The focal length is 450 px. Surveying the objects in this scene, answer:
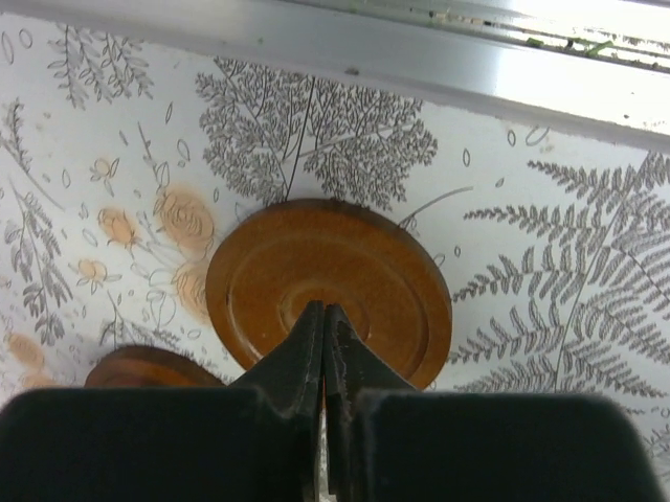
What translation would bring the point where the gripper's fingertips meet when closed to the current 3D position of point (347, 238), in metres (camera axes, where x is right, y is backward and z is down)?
(0.008, -0.025, -0.025)

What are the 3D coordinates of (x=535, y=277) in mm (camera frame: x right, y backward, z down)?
(76, -173, 10)

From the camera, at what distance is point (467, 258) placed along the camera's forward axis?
17.6 centimetres

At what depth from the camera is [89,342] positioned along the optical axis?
0.264 meters

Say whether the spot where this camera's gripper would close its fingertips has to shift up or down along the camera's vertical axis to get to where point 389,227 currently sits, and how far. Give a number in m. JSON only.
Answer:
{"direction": "up", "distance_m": 0.029}

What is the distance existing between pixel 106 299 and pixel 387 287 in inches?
6.19

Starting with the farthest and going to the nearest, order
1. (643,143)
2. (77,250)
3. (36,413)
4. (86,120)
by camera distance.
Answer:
(77,250), (86,120), (643,143), (36,413)

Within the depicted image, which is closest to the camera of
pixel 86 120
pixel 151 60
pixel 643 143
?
pixel 643 143

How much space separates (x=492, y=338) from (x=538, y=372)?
0.026m

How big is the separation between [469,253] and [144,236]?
0.146 m

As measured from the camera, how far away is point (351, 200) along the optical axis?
6.93 inches

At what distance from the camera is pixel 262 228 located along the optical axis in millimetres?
182

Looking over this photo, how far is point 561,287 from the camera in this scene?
0.172 m

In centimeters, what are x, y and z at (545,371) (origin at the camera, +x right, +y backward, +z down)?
(9.0, -19.4, 5.2)

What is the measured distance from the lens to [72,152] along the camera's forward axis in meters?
0.198

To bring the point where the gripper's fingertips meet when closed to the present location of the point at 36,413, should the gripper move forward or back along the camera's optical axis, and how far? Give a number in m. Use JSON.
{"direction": "back", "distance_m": 0.117}

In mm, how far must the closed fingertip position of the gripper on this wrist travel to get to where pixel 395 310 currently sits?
45

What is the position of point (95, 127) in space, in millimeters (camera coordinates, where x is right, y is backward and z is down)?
(-101, -188, -52)

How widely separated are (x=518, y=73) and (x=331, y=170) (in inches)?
2.84

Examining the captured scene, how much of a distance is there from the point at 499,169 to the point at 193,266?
0.141 metres

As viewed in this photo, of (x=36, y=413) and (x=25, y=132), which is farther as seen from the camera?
(x=25, y=132)

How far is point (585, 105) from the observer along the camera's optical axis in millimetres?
153

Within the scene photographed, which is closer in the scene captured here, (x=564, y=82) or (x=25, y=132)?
(x=564, y=82)

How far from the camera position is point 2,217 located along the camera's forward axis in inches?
9.03

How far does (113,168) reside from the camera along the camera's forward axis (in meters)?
0.196

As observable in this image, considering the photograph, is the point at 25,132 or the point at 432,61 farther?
the point at 25,132

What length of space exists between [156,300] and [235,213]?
0.076 meters
